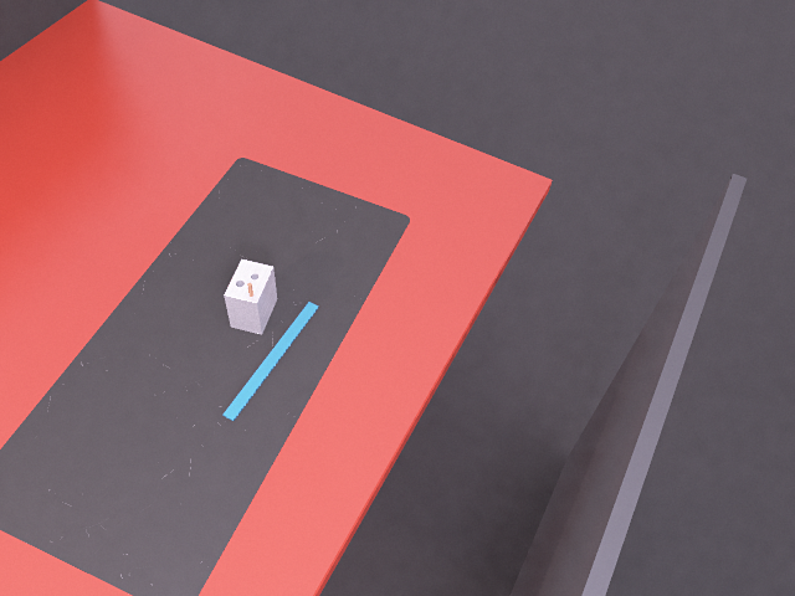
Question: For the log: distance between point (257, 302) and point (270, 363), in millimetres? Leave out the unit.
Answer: 86

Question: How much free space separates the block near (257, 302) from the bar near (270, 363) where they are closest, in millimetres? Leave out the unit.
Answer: 27

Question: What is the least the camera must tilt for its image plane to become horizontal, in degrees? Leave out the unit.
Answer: 36

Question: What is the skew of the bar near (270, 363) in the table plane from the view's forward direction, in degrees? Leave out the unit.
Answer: 23

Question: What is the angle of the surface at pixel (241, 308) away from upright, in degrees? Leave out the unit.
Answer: 0

